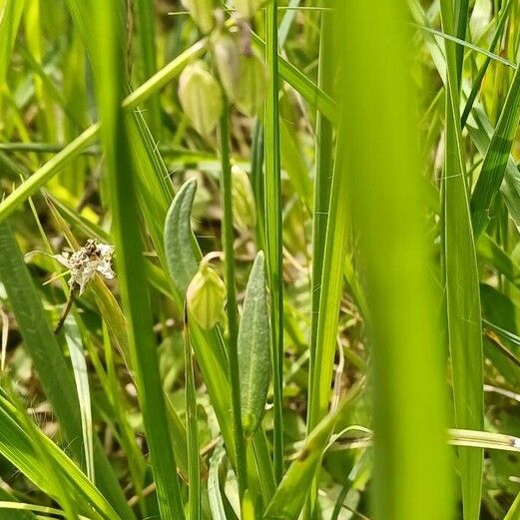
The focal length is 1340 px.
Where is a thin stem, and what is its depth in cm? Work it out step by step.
Position in the image: (231, 297)
Opposite edges: (225, 103), (240, 501)
Apparent size = √((240 − 225)² + (501 − 103)²) = 398 px
Actual size ≈ 5.0 cm
Depth = focal length × actual size / apparent size = 1340 × 5.0 / 398 = 16.8 cm
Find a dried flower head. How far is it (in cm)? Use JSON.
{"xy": [87, 263], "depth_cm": 20.9}
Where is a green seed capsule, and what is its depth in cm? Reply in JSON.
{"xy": [200, 97], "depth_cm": 15.9}
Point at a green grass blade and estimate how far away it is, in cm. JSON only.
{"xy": [194, 466], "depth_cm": 18.9}
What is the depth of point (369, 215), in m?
0.113
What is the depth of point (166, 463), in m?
0.189
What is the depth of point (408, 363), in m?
0.119
